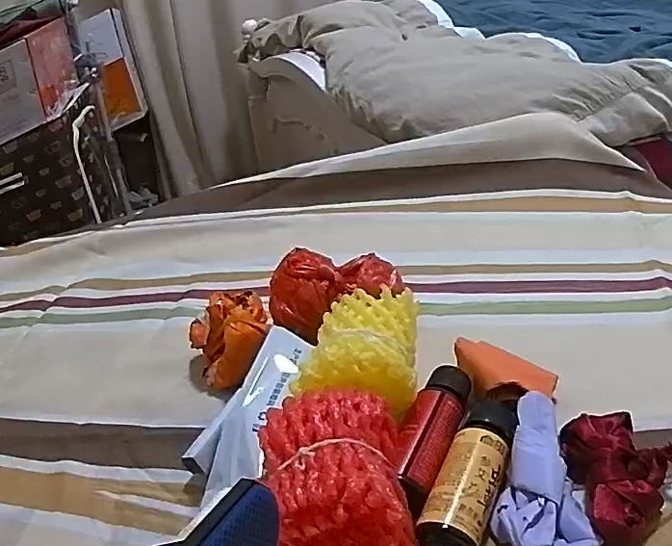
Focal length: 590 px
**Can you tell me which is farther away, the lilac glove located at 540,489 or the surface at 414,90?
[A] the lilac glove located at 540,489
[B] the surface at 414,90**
B

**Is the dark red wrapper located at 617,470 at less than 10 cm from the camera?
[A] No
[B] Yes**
A

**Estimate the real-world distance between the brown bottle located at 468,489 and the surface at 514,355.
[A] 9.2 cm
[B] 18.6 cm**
A

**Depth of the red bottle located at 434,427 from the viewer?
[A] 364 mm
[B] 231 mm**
B

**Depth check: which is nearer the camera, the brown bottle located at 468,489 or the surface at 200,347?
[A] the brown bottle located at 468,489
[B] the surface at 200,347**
A

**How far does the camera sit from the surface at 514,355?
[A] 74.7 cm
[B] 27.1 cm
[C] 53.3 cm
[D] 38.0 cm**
B

